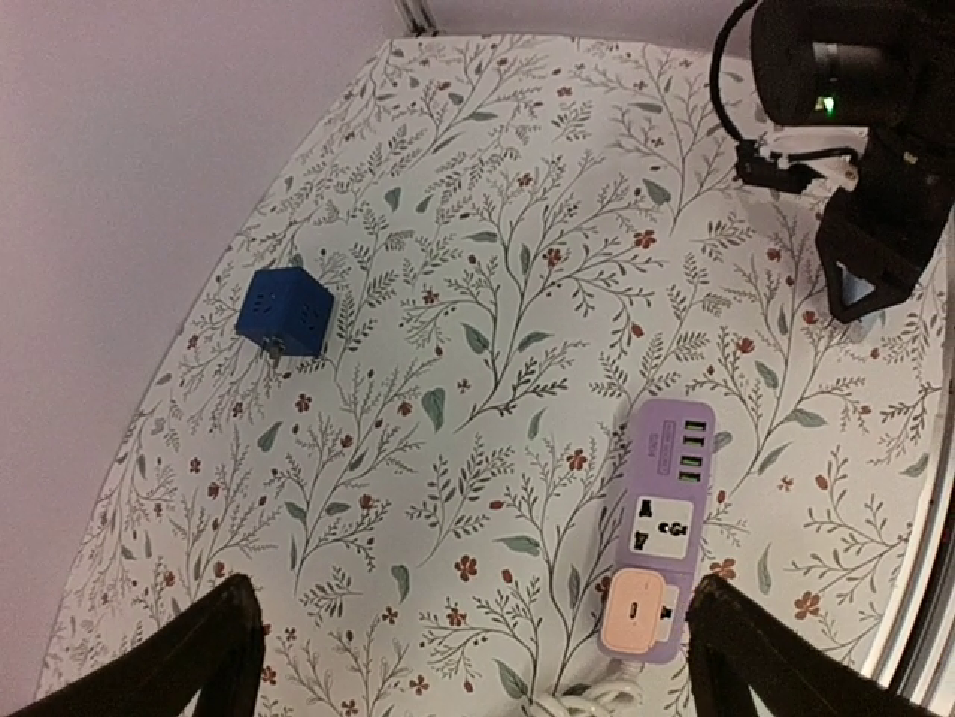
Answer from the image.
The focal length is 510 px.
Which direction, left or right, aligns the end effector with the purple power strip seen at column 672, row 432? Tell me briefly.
Easy: right.

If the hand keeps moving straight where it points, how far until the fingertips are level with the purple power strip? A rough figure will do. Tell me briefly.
Close to 18 centimeters.

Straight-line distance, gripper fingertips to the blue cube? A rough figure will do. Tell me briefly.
35 centimeters from the fingertips.

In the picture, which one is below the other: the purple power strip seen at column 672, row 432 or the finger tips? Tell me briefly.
The finger tips appear below the purple power strip seen at column 672, row 432 in the picture.

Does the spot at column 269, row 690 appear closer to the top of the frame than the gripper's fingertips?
No.

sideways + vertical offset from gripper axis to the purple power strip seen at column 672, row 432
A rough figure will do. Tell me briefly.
Go 12 centimeters to the right and 8 centimeters down.

